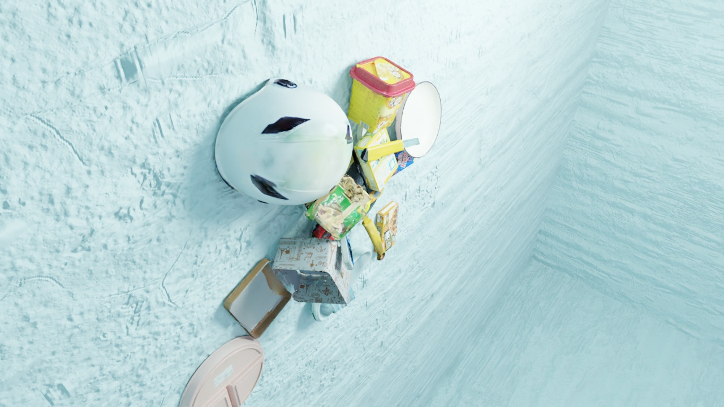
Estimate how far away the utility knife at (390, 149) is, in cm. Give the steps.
Edges: (360, 157), (419, 141)
Physical size across the line of sight ≈ 13.7 cm
Apparent size = √((419 − 360)² + (157 − 141)²) = 61 px
Focal length ≈ 520 px
Depth = focal length × physical size ÷ apparent size = 520 × 13.7 ÷ 61 = 116.8 cm
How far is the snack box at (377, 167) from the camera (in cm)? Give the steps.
Edges: (366, 135), (383, 189)
Physical size across the line of sight ≈ 12.8 cm
Apparent size = √((383 − 366)² + (189 − 135)²) = 57 px
Depth = focal length × physical size ÷ apparent size = 520 × 12.8 ÷ 57 = 116.8 cm
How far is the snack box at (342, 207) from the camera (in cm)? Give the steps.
Edges: (315, 236), (367, 192)
Physical size across the line of sight ≈ 13.9 cm
Apparent size = √((367 − 315)² + (236 − 192)²) = 68 px
Depth = focal length × physical size ÷ apparent size = 520 × 13.9 ÷ 68 = 106.3 cm
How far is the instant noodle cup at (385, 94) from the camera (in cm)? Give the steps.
Edges: (392, 61), (353, 122)
Physical size across the line of sight ≈ 15.1 cm
Apparent size = √((392 − 353)² + (122 − 61)²) = 72 px
Depth = focal length × physical size ÷ apparent size = 520 × 15.1 ÷ 72 = 109.1 cm
